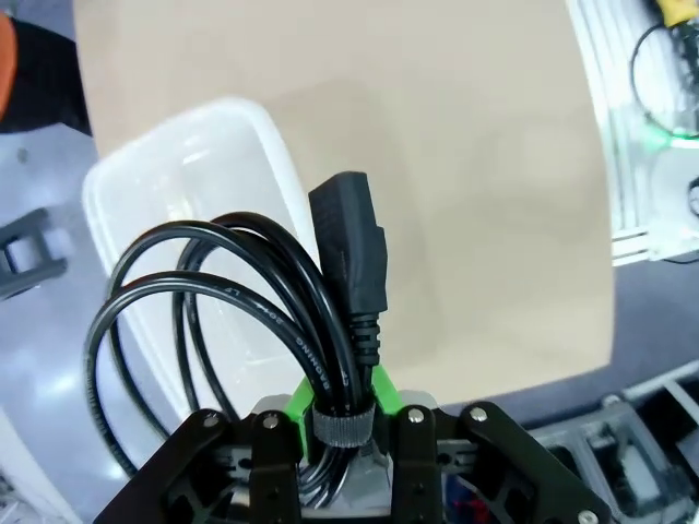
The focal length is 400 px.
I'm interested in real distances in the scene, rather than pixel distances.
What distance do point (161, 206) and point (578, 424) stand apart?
1.64 metres

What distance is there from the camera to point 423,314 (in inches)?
17.84

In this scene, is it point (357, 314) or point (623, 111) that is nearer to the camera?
point (357, 314)

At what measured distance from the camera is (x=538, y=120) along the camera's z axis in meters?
0.37

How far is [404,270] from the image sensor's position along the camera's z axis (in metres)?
0.44

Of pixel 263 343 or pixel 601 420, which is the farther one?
pixel 601 420

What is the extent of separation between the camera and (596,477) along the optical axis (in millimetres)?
1088

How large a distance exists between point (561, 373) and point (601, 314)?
9.4 centimetres

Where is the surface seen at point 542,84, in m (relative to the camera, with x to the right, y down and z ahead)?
(0.207, -0.198, 0.357)

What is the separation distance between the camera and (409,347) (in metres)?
0.47

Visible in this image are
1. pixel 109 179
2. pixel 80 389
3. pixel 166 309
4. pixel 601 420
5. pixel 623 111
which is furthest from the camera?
pixel 80 389

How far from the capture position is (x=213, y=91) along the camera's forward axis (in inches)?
15.64

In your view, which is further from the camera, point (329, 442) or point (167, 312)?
point (167, 312)

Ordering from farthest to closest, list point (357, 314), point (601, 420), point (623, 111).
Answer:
point (601, 420) > point (623, 111) > point (357, 314)

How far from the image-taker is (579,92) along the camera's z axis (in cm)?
35.3

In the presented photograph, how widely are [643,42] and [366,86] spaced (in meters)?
0.49

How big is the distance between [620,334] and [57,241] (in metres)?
2.52

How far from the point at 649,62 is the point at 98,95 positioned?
813 millimetres

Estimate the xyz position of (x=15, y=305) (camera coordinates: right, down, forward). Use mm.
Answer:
(-1908, 204, 1692)

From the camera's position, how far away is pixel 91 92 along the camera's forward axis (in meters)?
0.41

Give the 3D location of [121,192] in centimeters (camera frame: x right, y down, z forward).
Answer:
(-23.9, -8.1, 36.6)

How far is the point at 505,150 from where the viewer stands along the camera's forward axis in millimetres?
385

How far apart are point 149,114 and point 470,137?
1.221 ft
